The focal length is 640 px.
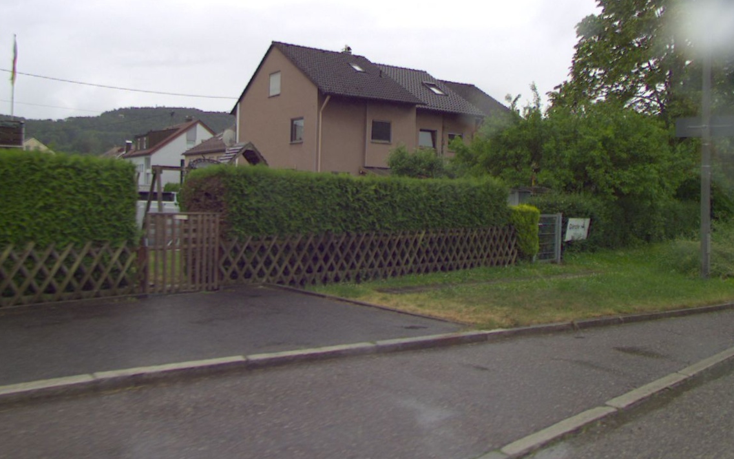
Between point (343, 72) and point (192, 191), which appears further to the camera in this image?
point (343, 72)

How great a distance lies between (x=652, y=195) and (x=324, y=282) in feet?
33.9

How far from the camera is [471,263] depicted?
1301cm

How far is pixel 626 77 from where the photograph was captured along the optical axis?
24644 mm

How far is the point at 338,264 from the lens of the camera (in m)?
9.94

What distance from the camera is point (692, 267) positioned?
13.1 metres

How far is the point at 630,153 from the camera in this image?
16.0 m

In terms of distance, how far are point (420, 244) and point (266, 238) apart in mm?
3217

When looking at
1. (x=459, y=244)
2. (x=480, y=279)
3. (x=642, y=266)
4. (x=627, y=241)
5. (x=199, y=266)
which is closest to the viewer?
(x=199, y=266)

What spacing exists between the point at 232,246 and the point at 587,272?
7.20 m

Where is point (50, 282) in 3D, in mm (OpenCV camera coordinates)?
(-3536, 570, 6913)

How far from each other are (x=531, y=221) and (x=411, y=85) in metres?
26.5

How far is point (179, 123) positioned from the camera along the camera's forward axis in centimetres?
7335

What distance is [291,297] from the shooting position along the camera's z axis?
26.3 feet

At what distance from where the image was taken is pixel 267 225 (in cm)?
905

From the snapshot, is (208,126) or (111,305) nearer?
(111,305)

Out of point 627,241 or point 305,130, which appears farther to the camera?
point 305,130

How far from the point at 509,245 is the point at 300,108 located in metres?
20.8

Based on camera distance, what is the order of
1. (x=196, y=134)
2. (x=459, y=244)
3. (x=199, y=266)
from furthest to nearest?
(x=196, y=134) > (x=459, y=244) > (x=199, y=266)

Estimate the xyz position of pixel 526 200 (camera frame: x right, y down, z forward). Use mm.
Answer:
(3650, -648, 15184)

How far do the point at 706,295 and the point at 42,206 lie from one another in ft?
30.0

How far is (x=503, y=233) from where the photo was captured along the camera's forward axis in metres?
13.2

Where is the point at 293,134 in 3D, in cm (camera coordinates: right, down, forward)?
(-395, -483, 3348)
